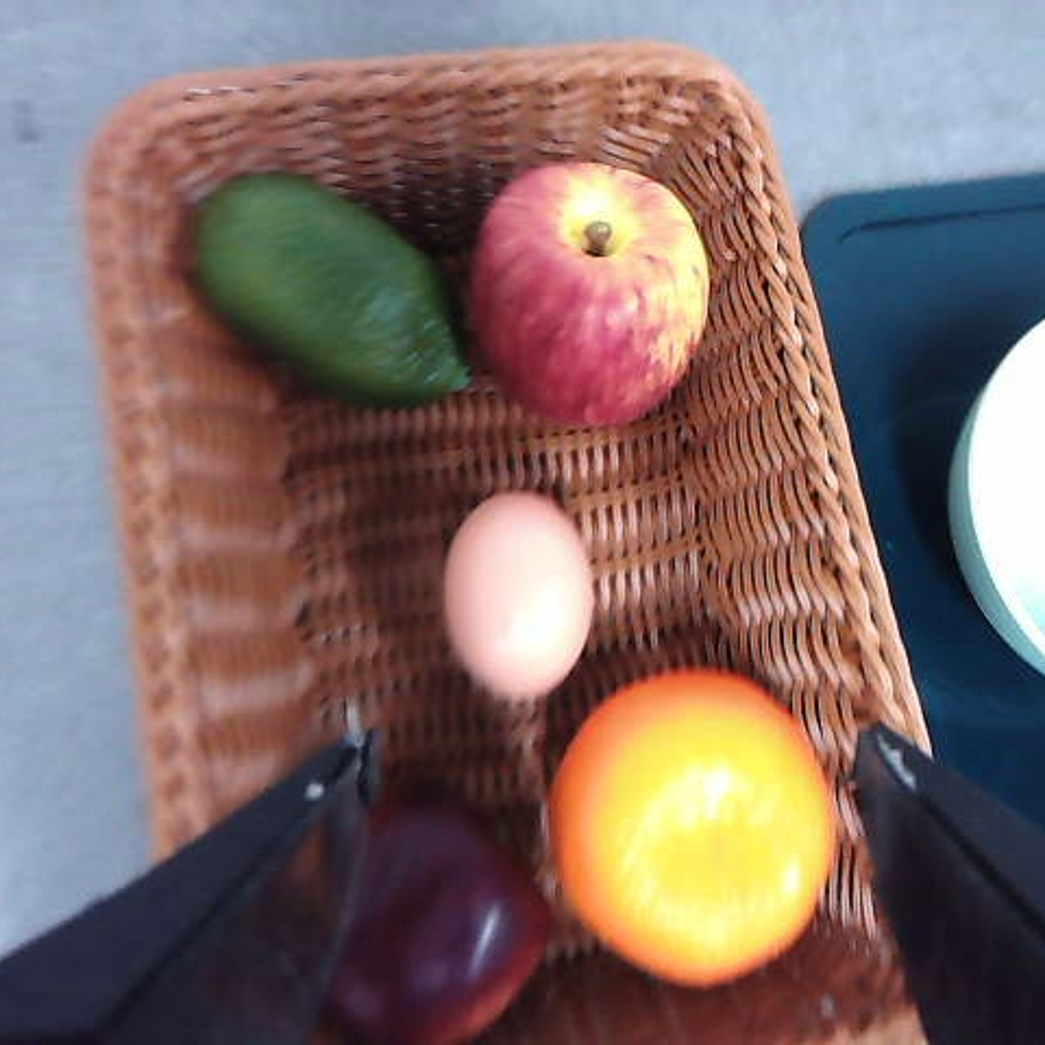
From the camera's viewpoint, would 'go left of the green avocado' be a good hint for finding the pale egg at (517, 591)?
no

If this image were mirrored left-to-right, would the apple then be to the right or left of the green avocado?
left

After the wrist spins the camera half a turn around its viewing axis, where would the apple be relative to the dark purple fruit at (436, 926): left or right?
left

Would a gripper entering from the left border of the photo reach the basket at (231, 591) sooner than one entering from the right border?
yes

